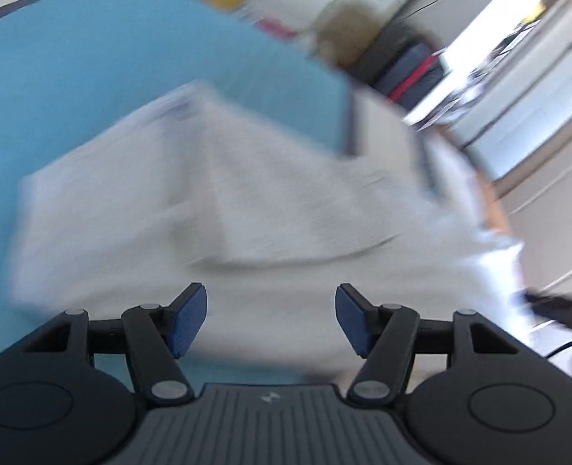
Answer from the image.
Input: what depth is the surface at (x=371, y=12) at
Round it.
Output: Seen from the camera, the surface at (x=371, y=12) lies at a depth of 159 cm.
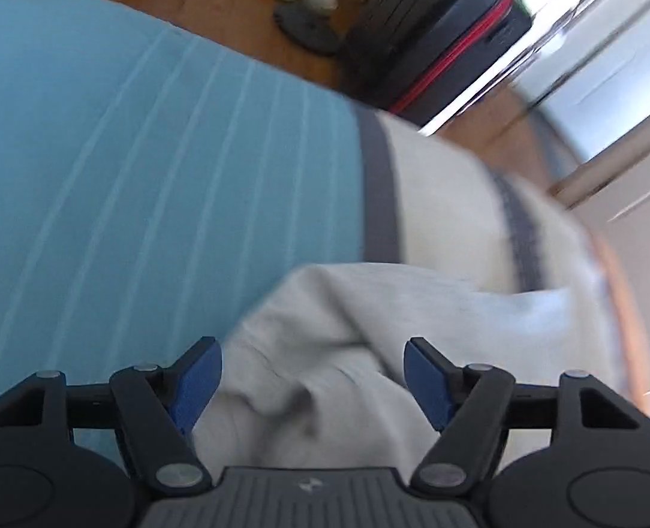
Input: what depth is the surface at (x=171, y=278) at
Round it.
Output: Seen from the camera, the surface at (x=171, y=278) lies at a depth of 20 cm.
